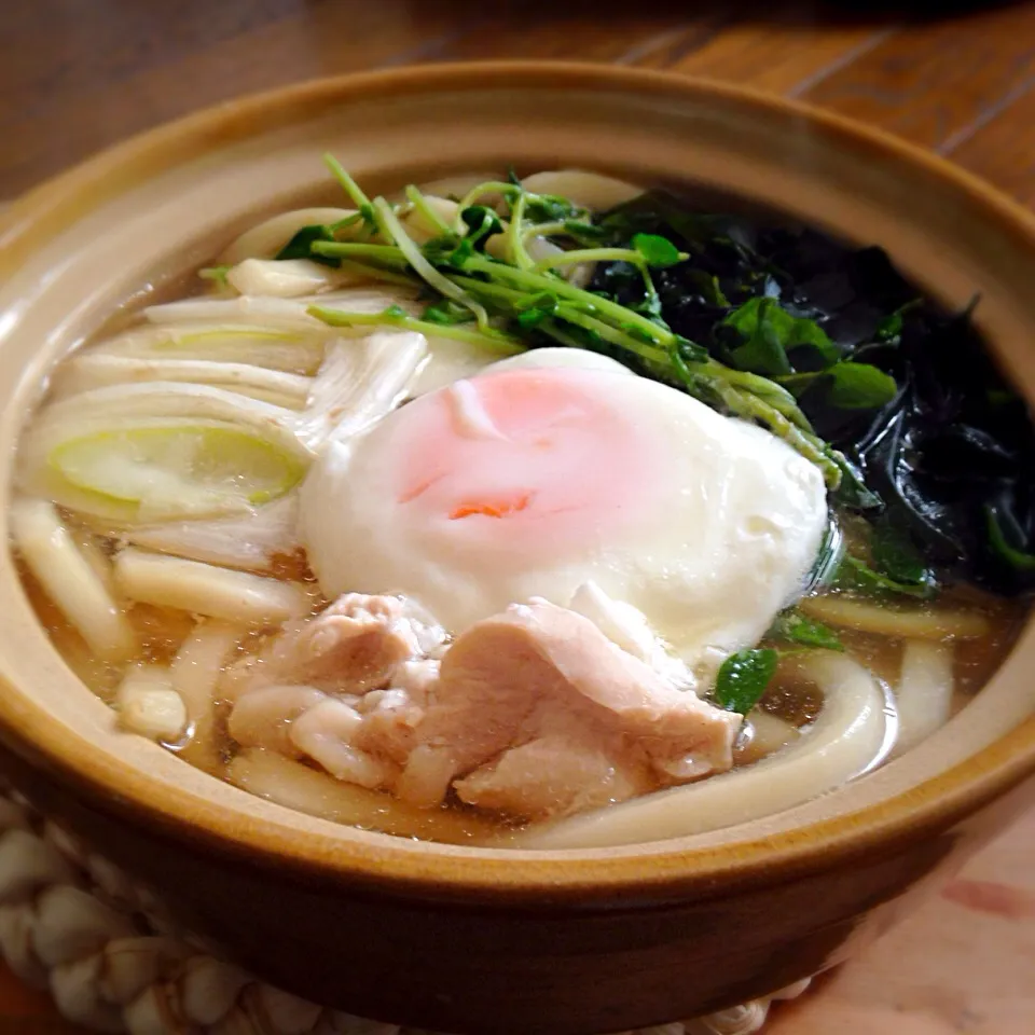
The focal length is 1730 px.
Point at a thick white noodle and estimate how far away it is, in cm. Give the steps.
Position in the image: (750, 784)
Endpoints: (514, 845), (883, 709)
Size in pixels = √((883 − 514)² + (845 − 709)²) = 393 px
Real size ≈ 5.4 cm
Depth = focal length × real size ÷ size in pixels = 1730 × 5.4 ÷ 393 = 23.8 cm
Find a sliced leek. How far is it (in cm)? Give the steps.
Position in the image: (163, 453)
Endpoints: (23, 455), (307, 451)
Size in pixels = √((307 − 23)² + (455 − 451)²) = 284 px
Real size ≈ 4.7 cm
Depth = focal length × real size ÷ size in pixels = 1730 × 4.7 ÷ 284 = 28.6 cm
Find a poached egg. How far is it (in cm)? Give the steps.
Position in the image: (568, 504)
Endpoints: (305, 482), (823, 521)
Size in pixels = √((823 − 305)² + (521 − 482)²) = 519 px
Real size ≈ 8.0 cm
Depth = focal length × real size ÷ size in pixels = 1730 × 8.0 ÷ 519 = 26.7 cm
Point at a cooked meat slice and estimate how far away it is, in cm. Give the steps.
Position in the image: (565, 702)
Endpoints: (439, 682), (733, 734)
Size in pixels = √((733 − 439)² + (734 − 682)²) = 299 px
Real size ≈ 4.1 cm
Depth = focal length × real size ÷ size in pixels = 1730 × 4.1 ÷ 299 = 23.7 cm
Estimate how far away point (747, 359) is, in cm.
29.9
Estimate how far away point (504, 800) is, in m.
0.24
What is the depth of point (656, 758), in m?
0.24
